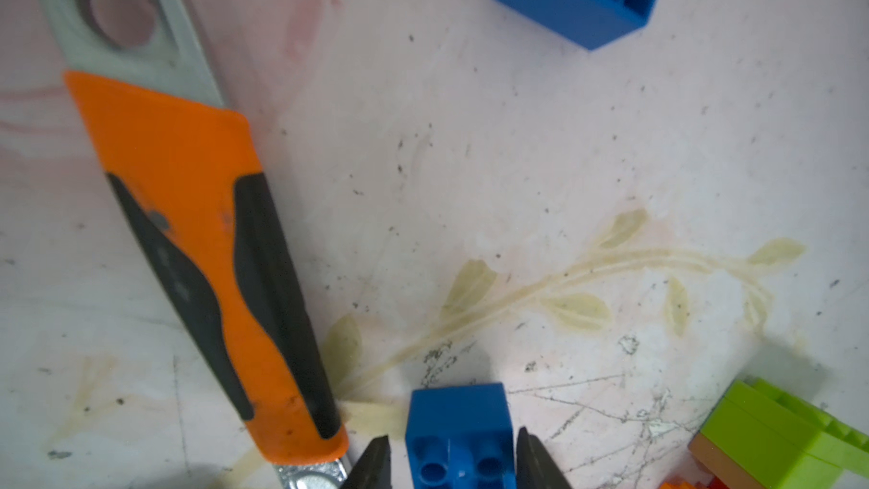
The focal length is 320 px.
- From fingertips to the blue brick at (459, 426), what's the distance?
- 0.008 meters
